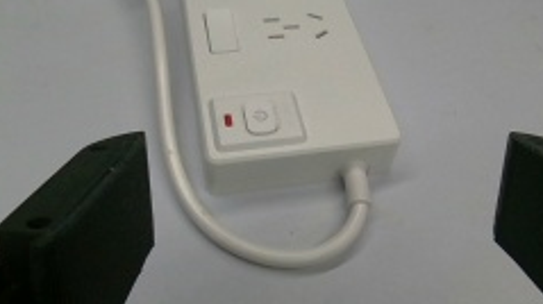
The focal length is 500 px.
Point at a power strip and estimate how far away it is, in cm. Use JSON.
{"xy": [298, 121], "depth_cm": 21.3}
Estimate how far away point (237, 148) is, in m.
0.204
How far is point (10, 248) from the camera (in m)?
0.069
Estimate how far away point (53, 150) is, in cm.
22.2
